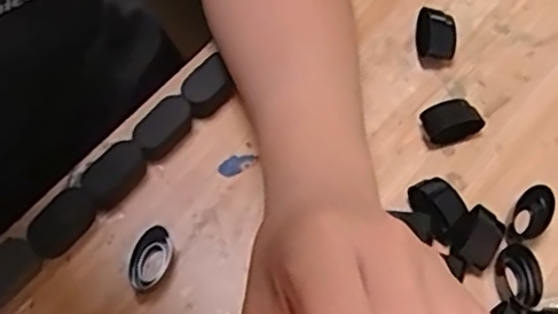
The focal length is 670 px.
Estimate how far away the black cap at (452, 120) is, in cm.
38.1
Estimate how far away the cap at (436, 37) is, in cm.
40.1
